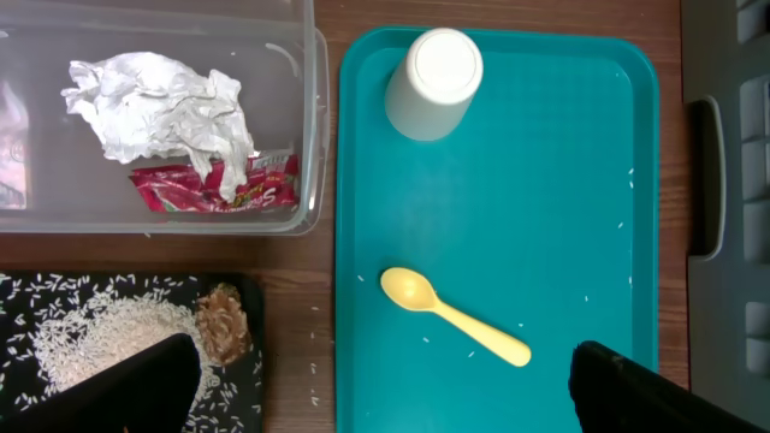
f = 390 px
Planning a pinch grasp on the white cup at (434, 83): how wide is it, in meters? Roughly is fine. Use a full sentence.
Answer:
The width across the white cup at (434, 83) works out to 0.06 m.
